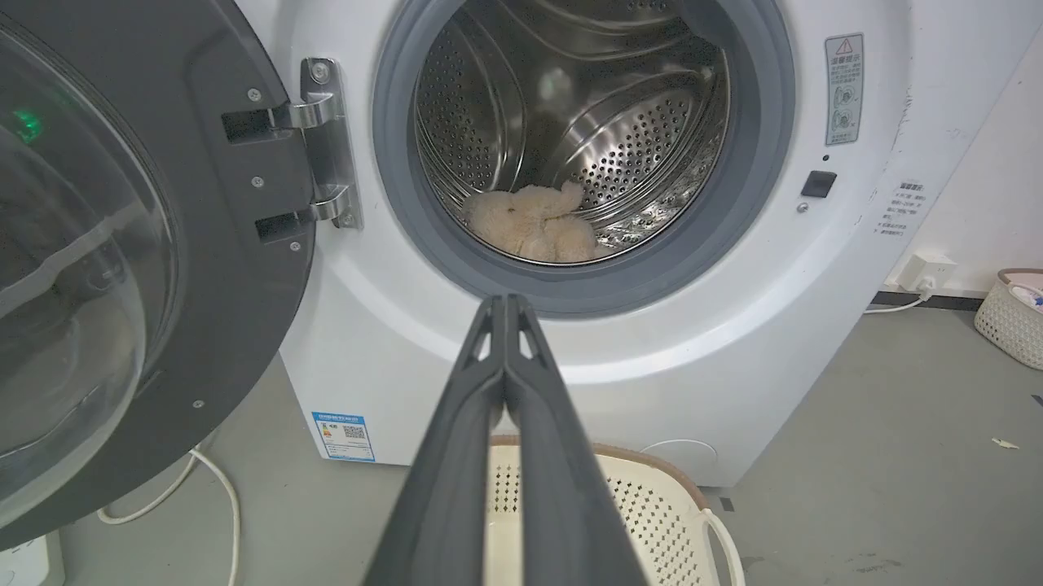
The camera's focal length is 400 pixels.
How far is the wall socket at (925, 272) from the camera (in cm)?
94.5
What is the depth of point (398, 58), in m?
0.29
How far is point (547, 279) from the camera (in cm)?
46.5
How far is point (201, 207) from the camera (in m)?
0.26
